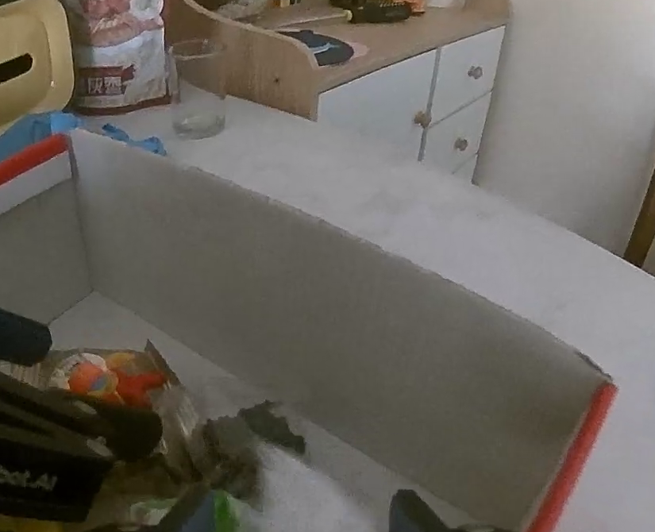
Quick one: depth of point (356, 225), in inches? 16.2 inches
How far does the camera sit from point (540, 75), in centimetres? 97.7 centimetres
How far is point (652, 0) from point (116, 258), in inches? 36.2 inches
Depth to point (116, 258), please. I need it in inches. 11.9 inches
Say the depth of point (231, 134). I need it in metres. 0.513 metres
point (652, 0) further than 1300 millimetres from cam no
